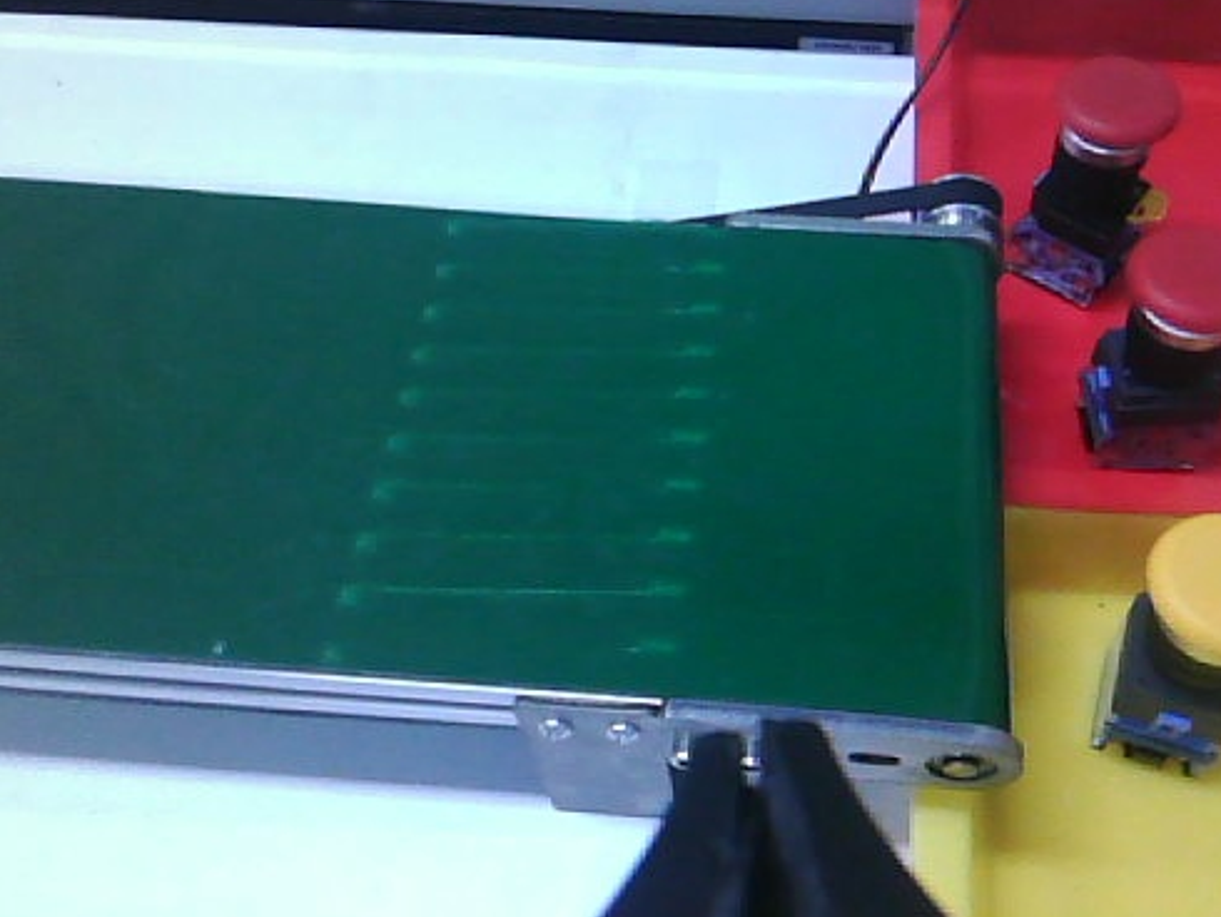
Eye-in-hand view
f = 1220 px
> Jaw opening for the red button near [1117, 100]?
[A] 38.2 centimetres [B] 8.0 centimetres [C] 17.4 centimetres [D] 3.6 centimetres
[D]
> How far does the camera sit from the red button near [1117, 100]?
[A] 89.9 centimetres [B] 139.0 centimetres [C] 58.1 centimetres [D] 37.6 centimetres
[D]
